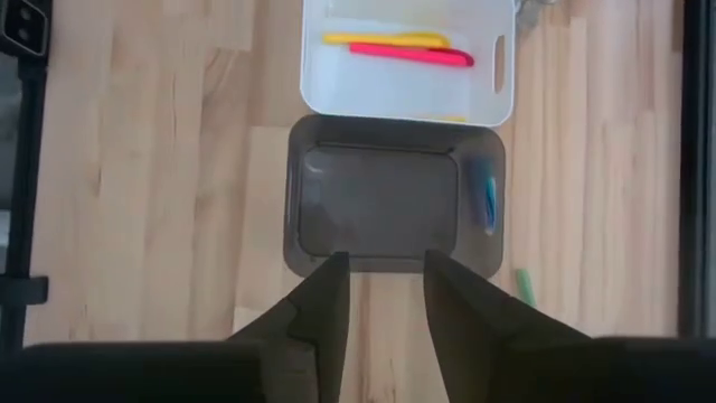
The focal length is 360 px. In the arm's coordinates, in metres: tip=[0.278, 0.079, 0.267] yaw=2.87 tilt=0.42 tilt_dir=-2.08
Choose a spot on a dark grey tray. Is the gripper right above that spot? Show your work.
Dark grey tray: at (379, 207)
Where the gripper would land: (337, 235)
Gap right in the picture ≈ 0.046 m
Gap up in the picture ≈ 0.029 m
Picture right, in the arm's axes = (cos(yaw), sin(yaw)) = (cos(2.87), sin(2.87)) = (-0.963, 0.268)
Picture up, in the arm's axes = (-sin(yaw), cos(yaw)) = (-0.268, -0.963)
Move = gap right × picture right + gap up × picture up = 0.046 × (-0.963, 0.268) + 0.029 × (-0.268, -0.963) = (-0.052, -0.016) m
Target = tip + move = (0.278, 0.079) + (-0.052, -0.016) = (0.226, 0.063) m
Distance to move = √((-0.052)² + (-0.016)²) = 0.054 m
Lined up (within 0.02 m)? 0.054 ≥ 0.02, so no
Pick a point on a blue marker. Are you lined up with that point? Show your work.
Blue marker: at (490, 196)
Where the gripper would land: (337, 235)
Gap right in the picture ≈ 0.170 m
Gap up in the picture ≈ 0.042 m
Picture right, in the arm's axes = (cos(yaw), sin(yaw)) = (cos(2.87), sin(2.87)) = (-0.963, 0.268)
Picture up, in the arm's axes = (-sin(yaw), cos(yaw)) = (-0.268, -0.963)
Move = gap right × picture right + gap up × picture up = 0.170 × (-0.963, 0.268) + 0.042 × (-0.268, -0.963) = (-0.175, 0.005) m
Target = tip + move = (0.278, 0.079) + (-0.175, 0.005) = (0.103, 0.084) m
Distance to move = √((-0.175)² + 0.005²) = 0.175 m
Lined up (within 0.02 m)? 0.175 ≥ 0.02, so no
